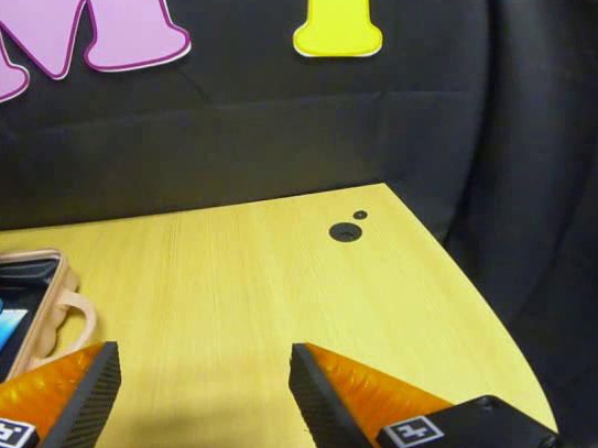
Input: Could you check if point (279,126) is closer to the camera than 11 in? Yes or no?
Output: No.
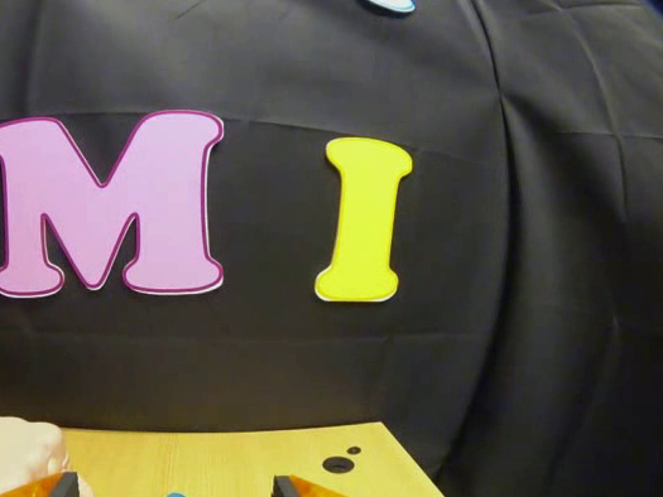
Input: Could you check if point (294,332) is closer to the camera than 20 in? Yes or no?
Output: No.
